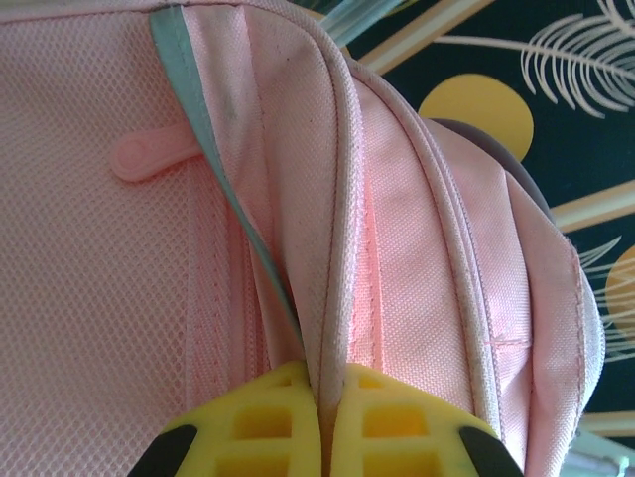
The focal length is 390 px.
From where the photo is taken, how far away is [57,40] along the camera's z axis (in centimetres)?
11.7

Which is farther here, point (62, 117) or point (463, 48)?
point (463, 48)

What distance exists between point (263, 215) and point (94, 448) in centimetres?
7.2

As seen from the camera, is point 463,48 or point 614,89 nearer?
point 614,89

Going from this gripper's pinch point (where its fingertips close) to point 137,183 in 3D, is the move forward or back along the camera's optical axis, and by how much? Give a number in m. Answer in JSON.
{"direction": "forward", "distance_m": 0.021}

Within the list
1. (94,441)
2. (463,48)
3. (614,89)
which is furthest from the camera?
(463,48)

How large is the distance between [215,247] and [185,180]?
0.075ft

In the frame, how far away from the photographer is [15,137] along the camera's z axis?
114 mm

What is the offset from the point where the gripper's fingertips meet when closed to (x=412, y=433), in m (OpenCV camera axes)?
(0.016, 0.001, -0.023)

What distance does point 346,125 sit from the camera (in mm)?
94

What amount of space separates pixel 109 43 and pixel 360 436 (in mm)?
128

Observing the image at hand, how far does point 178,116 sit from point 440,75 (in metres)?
0.592

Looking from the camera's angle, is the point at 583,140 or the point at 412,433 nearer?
the point at 412,433

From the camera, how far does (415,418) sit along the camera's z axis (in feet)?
0.227

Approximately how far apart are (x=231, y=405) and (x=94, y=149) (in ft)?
0.292

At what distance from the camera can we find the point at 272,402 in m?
0.072

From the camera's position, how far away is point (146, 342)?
0.104m

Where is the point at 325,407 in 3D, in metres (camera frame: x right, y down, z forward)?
(0.002, 0.033, 0.077)

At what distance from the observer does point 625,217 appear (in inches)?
21.54

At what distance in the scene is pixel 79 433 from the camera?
0.320 ft

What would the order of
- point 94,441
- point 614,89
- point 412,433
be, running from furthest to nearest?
point 614,89 > point 94,441 > point 412,433

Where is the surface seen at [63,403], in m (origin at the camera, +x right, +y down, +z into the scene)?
(-0.064, 0.041, 0.099)

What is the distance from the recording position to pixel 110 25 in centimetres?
11.9

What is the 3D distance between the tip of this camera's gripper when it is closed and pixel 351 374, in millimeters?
13

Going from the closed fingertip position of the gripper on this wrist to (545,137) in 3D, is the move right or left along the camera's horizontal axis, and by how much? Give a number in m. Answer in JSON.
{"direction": "right", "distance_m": 0.333}

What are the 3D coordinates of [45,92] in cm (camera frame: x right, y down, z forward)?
(-8.1, -4.4, 11.6)

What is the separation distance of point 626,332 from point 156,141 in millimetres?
722
